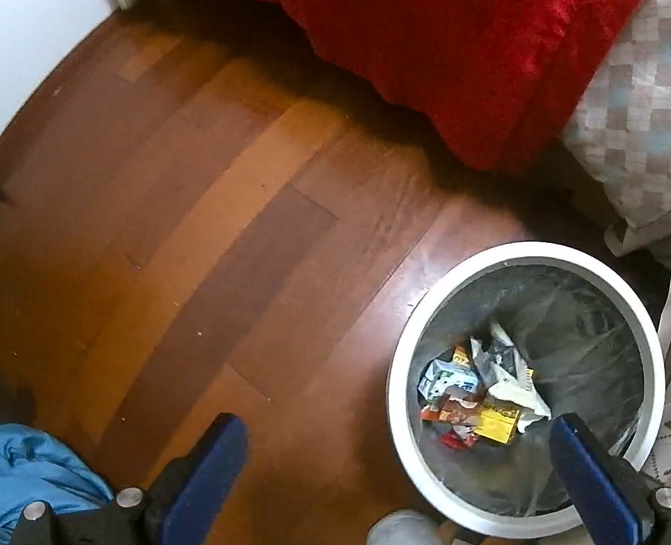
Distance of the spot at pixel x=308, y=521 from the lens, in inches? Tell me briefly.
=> Around 19.2 inches.
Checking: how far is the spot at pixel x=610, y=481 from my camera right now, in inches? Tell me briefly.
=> Close to 2.4 inches.
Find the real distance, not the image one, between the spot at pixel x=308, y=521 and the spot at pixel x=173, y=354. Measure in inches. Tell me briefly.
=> About 13.3 inches apart.
